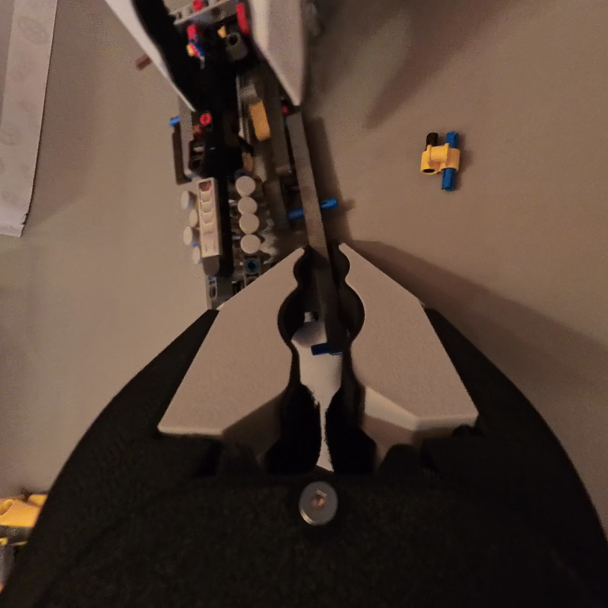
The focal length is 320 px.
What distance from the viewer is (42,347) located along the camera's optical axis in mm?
270

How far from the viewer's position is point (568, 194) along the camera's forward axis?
0.359ft

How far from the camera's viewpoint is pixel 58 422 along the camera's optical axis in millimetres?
255

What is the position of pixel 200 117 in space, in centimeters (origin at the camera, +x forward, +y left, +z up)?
(14.4, 4.6, 8.7)

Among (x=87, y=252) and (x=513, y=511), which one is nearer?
(x=513, y=511)

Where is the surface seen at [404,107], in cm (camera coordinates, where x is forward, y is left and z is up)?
(13.8, -4.7, 9.2)

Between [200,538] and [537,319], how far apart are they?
0.407 feet

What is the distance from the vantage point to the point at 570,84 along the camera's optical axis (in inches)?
4.26

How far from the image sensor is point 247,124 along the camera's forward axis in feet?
0.543

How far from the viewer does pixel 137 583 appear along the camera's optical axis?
0.154ft

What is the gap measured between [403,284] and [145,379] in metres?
0.103

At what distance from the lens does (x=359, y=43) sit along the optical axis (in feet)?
0.487

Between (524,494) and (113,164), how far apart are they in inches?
11.25

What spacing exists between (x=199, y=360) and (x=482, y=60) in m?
0.159

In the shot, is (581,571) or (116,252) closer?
(581,571)

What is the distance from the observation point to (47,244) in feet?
0.895

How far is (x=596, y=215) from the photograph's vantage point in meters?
0.106

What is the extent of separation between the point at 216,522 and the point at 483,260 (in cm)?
12.2

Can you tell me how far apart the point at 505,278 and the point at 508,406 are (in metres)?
0.071

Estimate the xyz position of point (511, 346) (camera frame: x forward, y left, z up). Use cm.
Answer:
(11.9, -8.0, -1.5)
